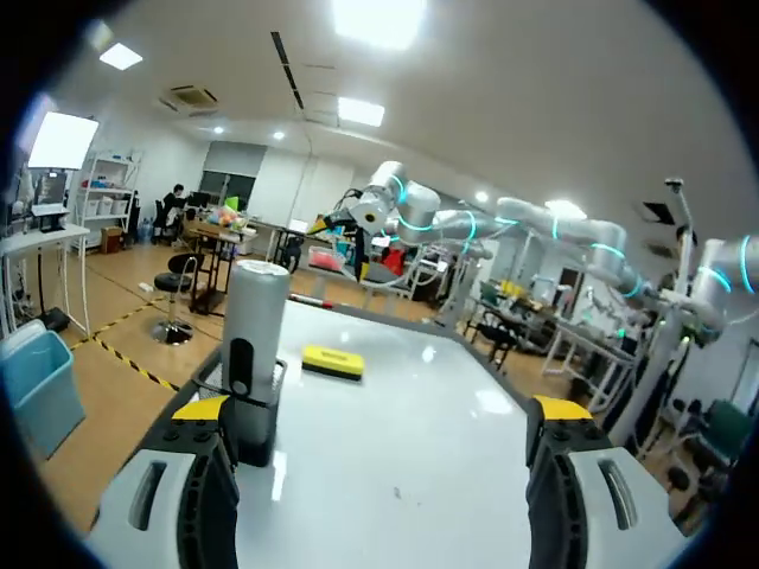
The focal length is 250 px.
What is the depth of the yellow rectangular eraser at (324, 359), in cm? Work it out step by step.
Physical span ≈ 10.4 cm
Edges: (303, 355), (363, 368)
Span in pixels = √((363 − 303)² + (368 − 355)²) = 61 px
Distance from the camera = focal length × physical span / span in pixels = 250 × 10.4 / 61 = 42.6 cm
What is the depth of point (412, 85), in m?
1.841
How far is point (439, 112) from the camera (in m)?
2.218
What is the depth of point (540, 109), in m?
1.466
